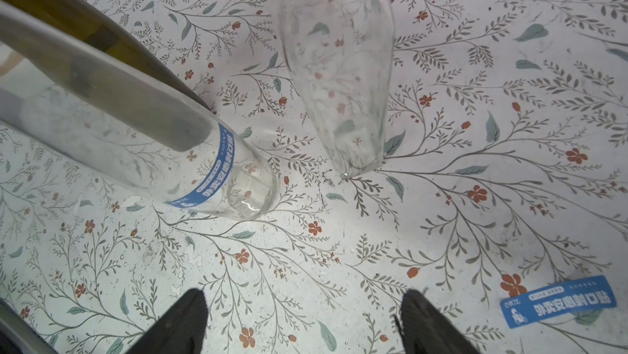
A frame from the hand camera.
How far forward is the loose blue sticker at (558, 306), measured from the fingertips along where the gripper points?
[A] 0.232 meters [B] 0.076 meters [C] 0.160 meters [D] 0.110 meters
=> [B]
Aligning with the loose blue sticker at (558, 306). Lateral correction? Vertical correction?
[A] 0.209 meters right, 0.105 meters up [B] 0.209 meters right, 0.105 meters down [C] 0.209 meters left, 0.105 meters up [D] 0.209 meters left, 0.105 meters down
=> [B]
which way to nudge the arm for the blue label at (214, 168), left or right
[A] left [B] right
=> [A]
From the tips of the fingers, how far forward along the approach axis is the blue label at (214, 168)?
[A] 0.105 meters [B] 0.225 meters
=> [A]
